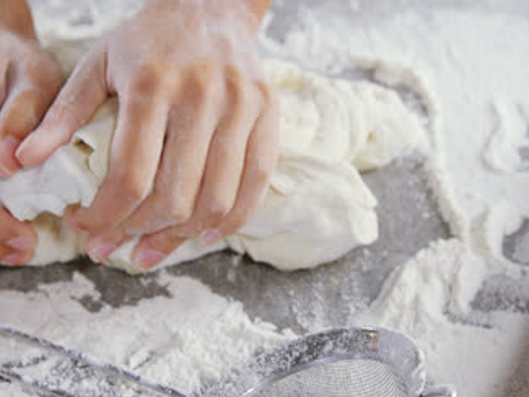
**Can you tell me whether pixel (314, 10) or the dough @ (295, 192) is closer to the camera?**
dough @ (295, 192)

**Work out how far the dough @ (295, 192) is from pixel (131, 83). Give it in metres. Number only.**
0.110

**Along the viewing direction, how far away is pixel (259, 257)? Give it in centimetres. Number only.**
59.6

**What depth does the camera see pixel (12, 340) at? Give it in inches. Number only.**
22.4

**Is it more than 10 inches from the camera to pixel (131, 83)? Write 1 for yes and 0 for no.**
1

